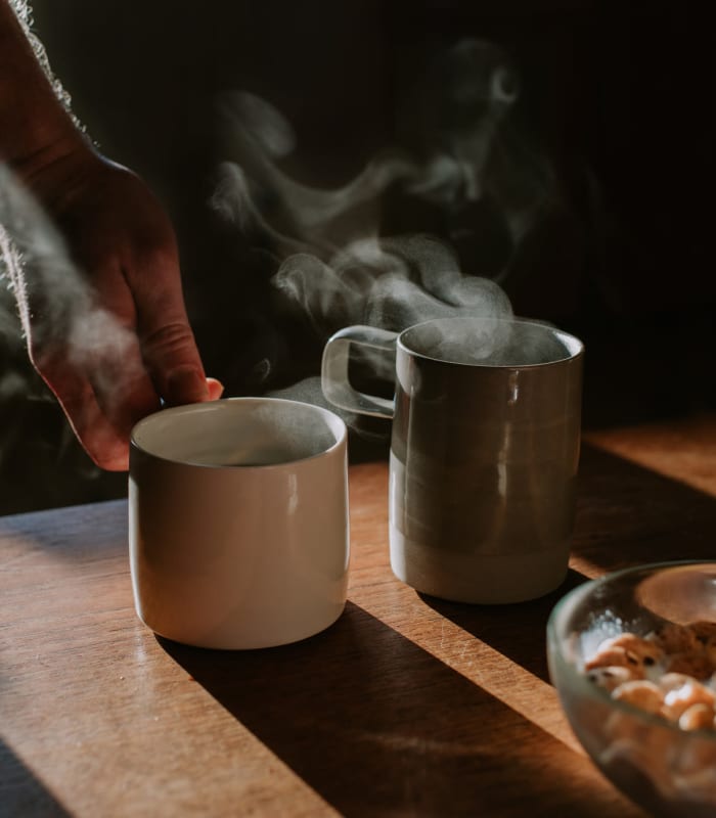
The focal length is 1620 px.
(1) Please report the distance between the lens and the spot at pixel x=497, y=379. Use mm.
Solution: 643mm
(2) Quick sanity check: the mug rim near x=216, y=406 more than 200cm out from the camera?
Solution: no
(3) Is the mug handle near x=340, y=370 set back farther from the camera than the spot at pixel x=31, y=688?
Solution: yes
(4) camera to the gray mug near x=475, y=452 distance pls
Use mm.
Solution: 652mm
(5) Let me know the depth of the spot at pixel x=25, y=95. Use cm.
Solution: 75.5cm
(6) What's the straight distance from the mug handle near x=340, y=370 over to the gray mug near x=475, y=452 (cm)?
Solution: 8.6cm
